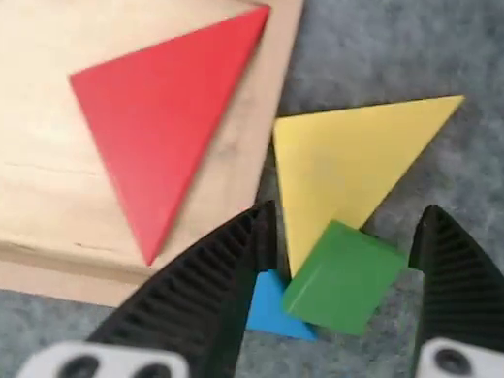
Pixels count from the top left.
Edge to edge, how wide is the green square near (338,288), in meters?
About 0.032 meters
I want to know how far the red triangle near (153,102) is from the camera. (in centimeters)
About 15.3 centimeters
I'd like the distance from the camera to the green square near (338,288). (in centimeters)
About 16.1 centimeters
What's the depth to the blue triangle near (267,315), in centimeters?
About 16.6 centimeters
